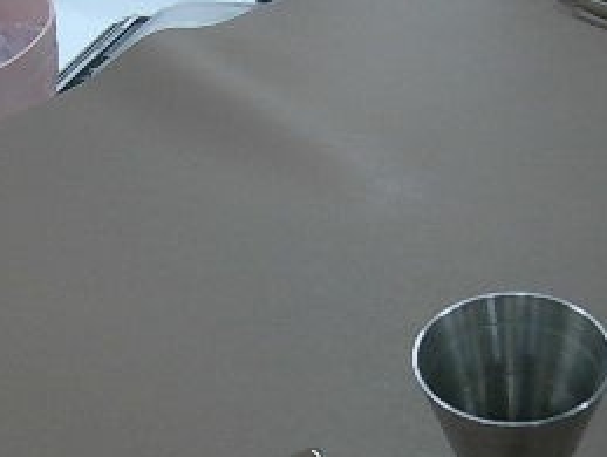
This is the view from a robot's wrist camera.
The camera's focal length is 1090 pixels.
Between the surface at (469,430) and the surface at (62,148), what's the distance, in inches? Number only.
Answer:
16
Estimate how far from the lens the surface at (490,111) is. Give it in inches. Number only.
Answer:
23
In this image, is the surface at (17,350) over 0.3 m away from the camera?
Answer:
Yes
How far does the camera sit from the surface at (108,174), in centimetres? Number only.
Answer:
58
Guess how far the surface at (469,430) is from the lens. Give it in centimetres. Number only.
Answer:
25
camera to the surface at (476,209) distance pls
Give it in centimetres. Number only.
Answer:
51
